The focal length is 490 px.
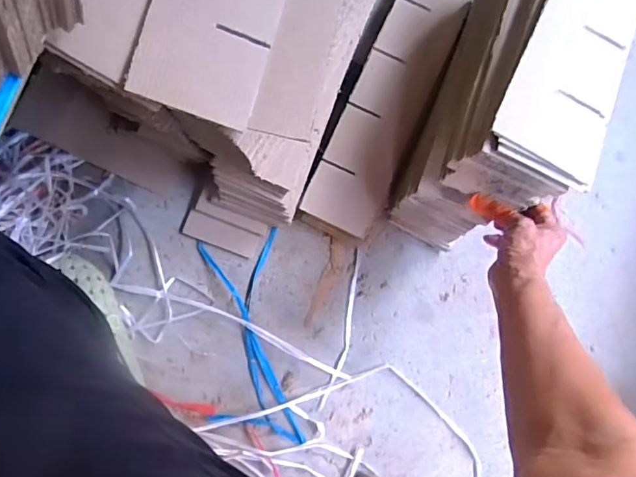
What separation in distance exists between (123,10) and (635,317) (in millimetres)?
811

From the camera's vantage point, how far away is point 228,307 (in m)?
0.66

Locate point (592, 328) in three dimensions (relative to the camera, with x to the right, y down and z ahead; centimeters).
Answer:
(41.8, 14.2, 77.6)

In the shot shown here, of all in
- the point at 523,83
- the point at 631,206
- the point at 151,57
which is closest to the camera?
the point at 151,57

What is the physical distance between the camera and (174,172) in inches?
26.21

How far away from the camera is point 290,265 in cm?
69.2

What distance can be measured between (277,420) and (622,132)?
0.71 m

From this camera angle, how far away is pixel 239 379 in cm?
64.9

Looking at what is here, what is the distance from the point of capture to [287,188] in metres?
0.61

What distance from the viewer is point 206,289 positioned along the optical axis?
66.3 cm

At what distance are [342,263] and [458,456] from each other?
0.33 meters

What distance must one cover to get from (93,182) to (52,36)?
29.1cm

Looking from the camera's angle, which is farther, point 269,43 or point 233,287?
point 233,287

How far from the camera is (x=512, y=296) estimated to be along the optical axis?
48.6 centimetres

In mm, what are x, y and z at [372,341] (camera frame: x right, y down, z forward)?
(75, 150, 694)

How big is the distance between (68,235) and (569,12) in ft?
2.13

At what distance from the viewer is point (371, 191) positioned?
679 millimetres

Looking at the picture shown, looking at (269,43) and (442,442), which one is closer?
(269,43)

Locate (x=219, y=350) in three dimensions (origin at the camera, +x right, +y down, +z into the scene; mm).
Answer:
(-138, 154, 648)

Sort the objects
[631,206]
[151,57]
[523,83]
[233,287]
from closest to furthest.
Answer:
1. [151,57]
2. [523,83]
3. [233,287]
4. [631,206]

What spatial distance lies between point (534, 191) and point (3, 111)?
1.664ft

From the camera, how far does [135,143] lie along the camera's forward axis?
2.150 feet
